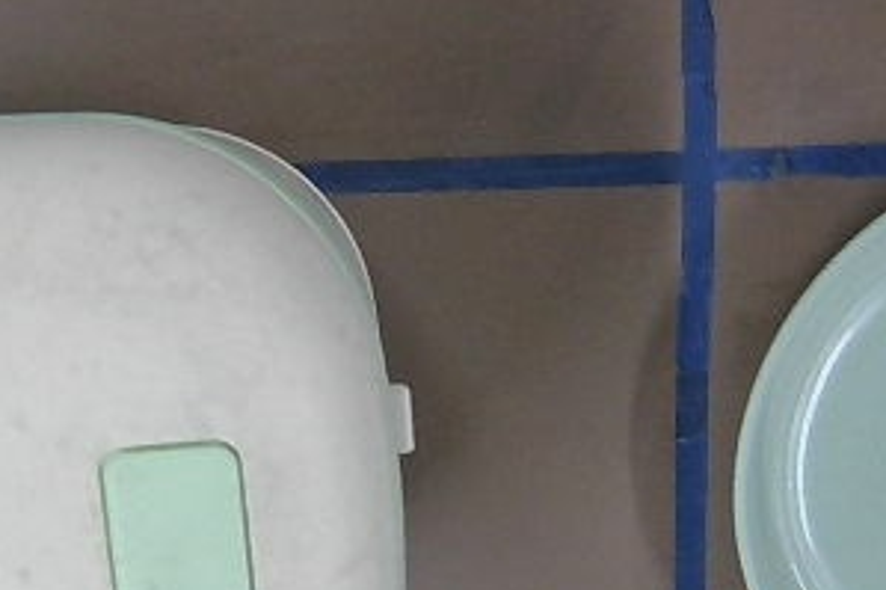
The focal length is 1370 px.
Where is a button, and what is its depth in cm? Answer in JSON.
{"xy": [173, 496], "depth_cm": 24.9}
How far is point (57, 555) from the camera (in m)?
0.251
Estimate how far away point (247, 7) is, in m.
0.411
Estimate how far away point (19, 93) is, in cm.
41.9
